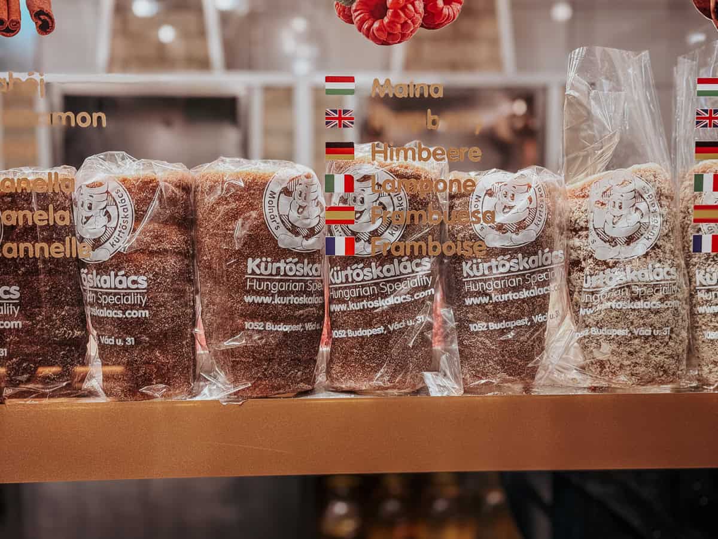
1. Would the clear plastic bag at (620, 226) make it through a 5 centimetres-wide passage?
no
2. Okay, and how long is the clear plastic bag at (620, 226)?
30.0 centimetres
